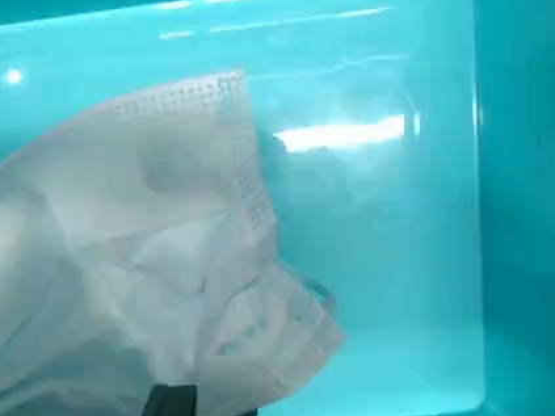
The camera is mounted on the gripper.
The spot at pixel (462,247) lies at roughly 27 cm from the camera.
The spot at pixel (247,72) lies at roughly 25 cm from the camera.
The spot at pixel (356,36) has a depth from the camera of 25 cm.
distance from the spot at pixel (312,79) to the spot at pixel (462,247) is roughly 11 cm
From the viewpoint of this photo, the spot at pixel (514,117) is 23 cm away.
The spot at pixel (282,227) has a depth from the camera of 26 cm.
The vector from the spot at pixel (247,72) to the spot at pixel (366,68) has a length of 6 cm.
